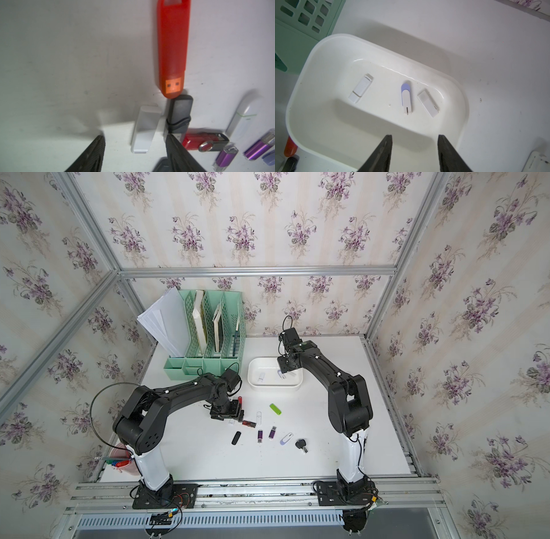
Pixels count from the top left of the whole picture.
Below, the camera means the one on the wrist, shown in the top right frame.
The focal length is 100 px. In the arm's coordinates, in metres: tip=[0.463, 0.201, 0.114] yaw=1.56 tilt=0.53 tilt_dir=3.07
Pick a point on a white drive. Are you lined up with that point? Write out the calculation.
White drive: pixel (360, 89)
Spot straight below the gripper: (410, 115)
Gap right in the image ≈ -0.104 m
Gap up in the image ≈ 0.050 m
Image right, in the arm's axes = (cos(yaw), sin(yaw)) = (cos(1.56), sin(1.56)) = (0.011, 1.000)
Image up, in the arm's axes = (-sin(yaw), cos(yaw)) = (-1.000, 0.011)
Move = gap right × image right + gap up × image up = -0.104 × (0.011, 1.000) + 0.050 × (-1.000, 0.011) = (-0.051, -0.103) m
Goal = tip + move = (0.463, 0.201) + (-0.051, -0.103) = (0.412, 0.098) m
Distance to move = √((-0.051)² + (-0.103)²) = 0.115 m
Lined up (within 0.02 m)? 0.115 ≥ 0.02, so no
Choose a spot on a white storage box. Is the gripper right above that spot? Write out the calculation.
White storage box: pixel (304, 83)
Spot straight below the gripper: (410, 115)
Gap right in the image ≈ -0.169 m
Gap up in the image ≈ 0.056 m
Image right, in the arm's axes = (cos(yaw), sin(yaw)) = (cos(1.56), sin(1.56)) = (0.011, 1.000)
Image up, in the arm's axes = (-sin(yaw), cos(yaw)) = (-1.000, 0.011)
Move = gap right × image right + gap up × image up = -0.169 × (0.011, 1.000) + 0.056 × (-1.000, 0.011) = (-0.058, -0.168) m
Goal = tip + move = (0.463, 0.201) + (-0.058, -0.168) = (0.405, 0.033) m
Distance to move = √((-0.058)² + (-0.168)²) = 0.178 m
Lined up (within 0.02 m)? 0.178 ≥ 0.02, so no
